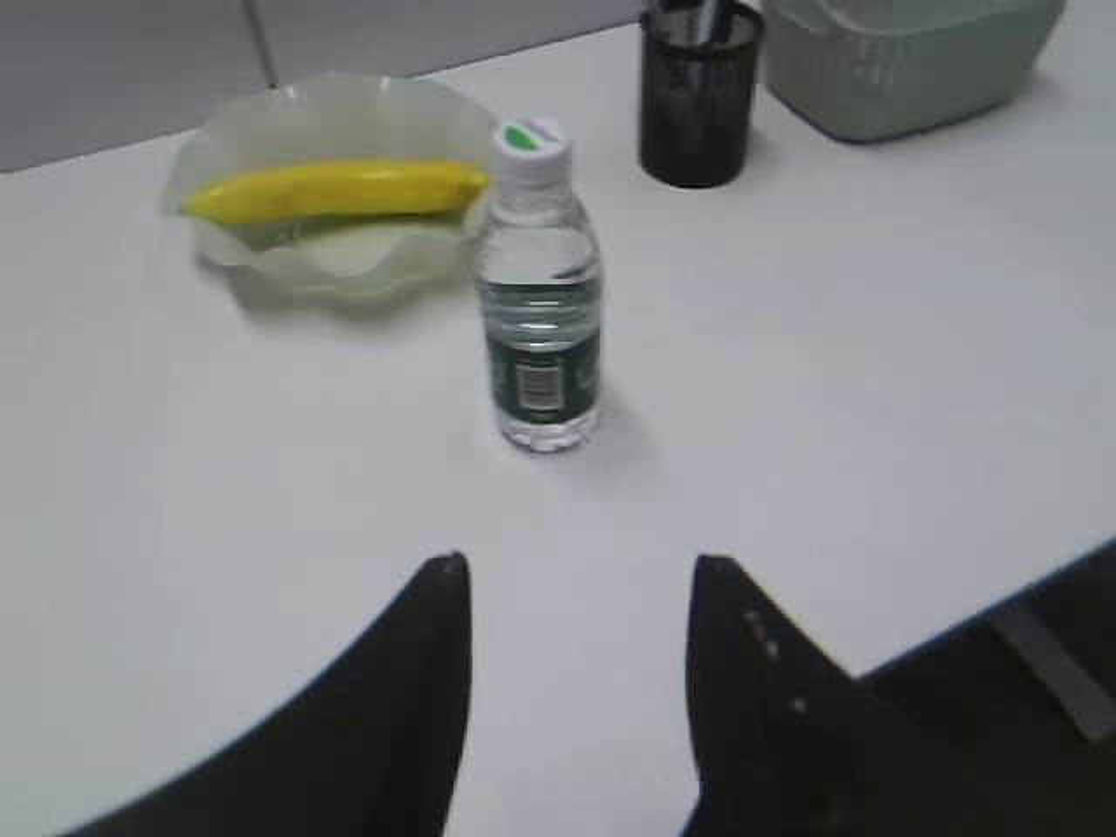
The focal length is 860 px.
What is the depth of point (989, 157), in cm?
62.5
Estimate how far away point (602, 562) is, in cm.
40.2
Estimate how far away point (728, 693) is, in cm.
9.5
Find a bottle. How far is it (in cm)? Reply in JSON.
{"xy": [543, 314], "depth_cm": 37.5}
